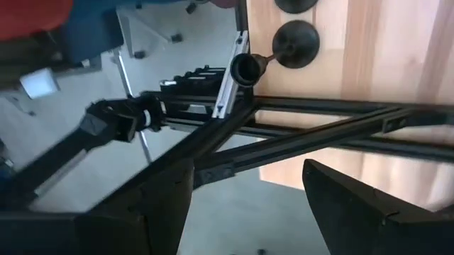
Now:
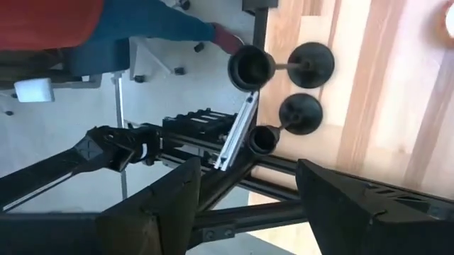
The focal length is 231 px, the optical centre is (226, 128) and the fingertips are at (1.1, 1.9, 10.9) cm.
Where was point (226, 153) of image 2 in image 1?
[222, 100]
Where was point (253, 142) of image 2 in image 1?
[238, 75]
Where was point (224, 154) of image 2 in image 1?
[220, 101]
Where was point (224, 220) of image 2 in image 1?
[221, 160]
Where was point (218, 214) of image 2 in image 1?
[215, 156]
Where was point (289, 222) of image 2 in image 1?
[290, 154]
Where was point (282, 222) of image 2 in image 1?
[283, 155]
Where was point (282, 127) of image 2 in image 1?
[272, 57]
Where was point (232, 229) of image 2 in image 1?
[231, 168]
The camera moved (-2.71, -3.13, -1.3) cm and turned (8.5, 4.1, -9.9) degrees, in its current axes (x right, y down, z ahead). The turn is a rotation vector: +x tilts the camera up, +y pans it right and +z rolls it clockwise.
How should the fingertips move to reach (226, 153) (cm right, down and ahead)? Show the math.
Match in image 1: (222, 100)
Lens distortion: small
Without the rotation = (222, 100) rotated by (-8.5, -4.1, 9.9) degrees = (207, 133)
Shift in y = 133 - 153 = -20 px
Pixels from centre = 133 - 128 = 5 px
Depth = (focal length * move down - pixels from centre * move ahead) / shift = (231 * (-3.13) - 5 * (-1.3)) / (-20) = (-723.03 - (-6.5)) / (-20) = -716.53 / (-20) = 35.8 cm
Right of the camera = (x - centre x) * depth / focal length = (226 - 226) * 35.8 / 231 = 0.0 cm
Down from the camera = (y - centre y) * depth / focal length = (153 - 128) * 35.8 / 231 = 3.9 cm
From the fingertips = (right, down, depth) - fingertips = (0.0, 3.9, 35.8) - (1.1, 1.9, 10.9) = (-1.1, 2.0, 24.9) cm
Is that point where the fingertips would close? no
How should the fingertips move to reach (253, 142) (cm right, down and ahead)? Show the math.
Match in image 1: (238, 75)
Lens distortion: small
Without the rotation = (238, 75) rotated by (-8.5, -4.1, 9.9) degrees = (227, 111)
Shift in y = 111 - 142 = -31 px
Pixels from centre = 111 - 128 = -17 px
Depth = (focal length * move down - pixels from centre * move ahead) / shift = (231 * (-3.13) - (-17) * (-1.3)) / (-31) = (-723.03 - 22.1) / (-31) = -745.13 / (-31) = 24.0 cm
Right of the camera = (x - centre x) * depth / focal length = (253 - 226) * 24.0 / 231 = 2.8 cm
Down from the camera = (y - centre y) * depth / focal length = (142 - 128) * 24.0 / 231 = 1.5 cm
From the fingertips = (right, down, depth) - fingertips = (2.8, 1.5, 24.0) - (1.1, 1.9, 10.9) = (1.7, -0.4, 13.1) cm
Is that point where the fingertips would close? no
